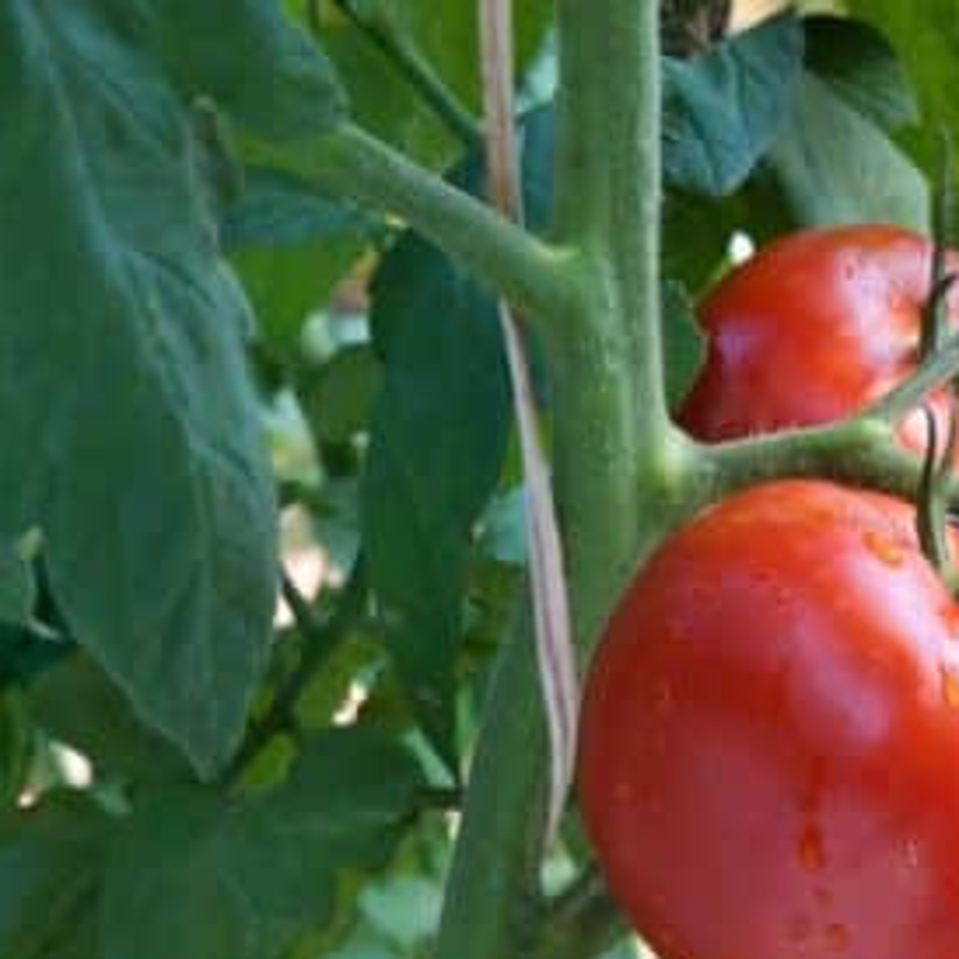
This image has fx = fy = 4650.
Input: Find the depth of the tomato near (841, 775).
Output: 0.591 m
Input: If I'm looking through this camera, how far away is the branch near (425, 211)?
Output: 0.620 m
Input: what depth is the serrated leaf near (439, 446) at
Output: 0.662 m
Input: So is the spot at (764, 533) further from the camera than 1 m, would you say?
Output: no
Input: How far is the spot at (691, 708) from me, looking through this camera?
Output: 0.595 m
